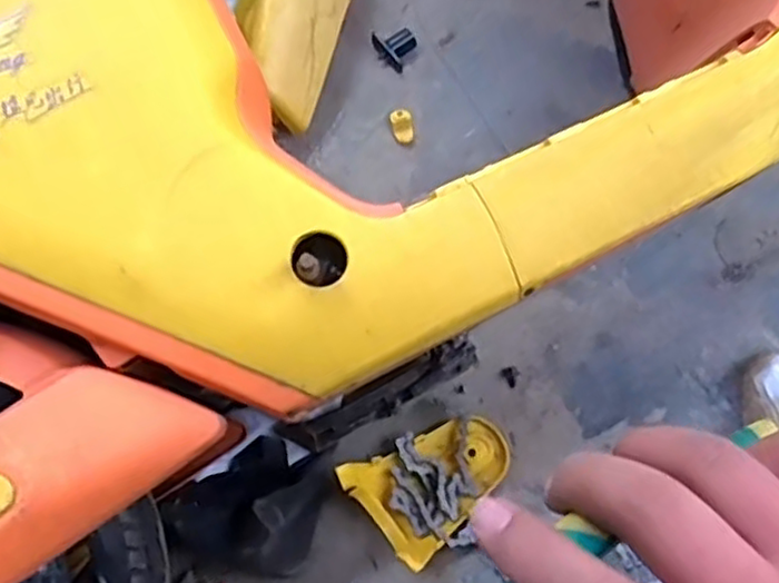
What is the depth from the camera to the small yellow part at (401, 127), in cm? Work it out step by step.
Opposite edges: (397, 109), (408, 145)
True size parallel to the image plane ≈ 4.6 cm
Size in pixels = √((408 − 397)² + (145 − 109)²) = 38 px
Focal length ≈ 760 px
Depth = focal length × true size / size in pixels = 760 × 4.6 / 38 = 92.0 cm
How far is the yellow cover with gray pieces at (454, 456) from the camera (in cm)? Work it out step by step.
Opposite edges: (374, 522), (496, 424)
True size parallel to the image plane ≈ 15.4 cm
Size in pixels = √((496 − 374)² + (522 − 424)²) = 156 px
Depth = focal length × true size / size in pixels = 760 × 15.4 / 156 = 75.0 cm
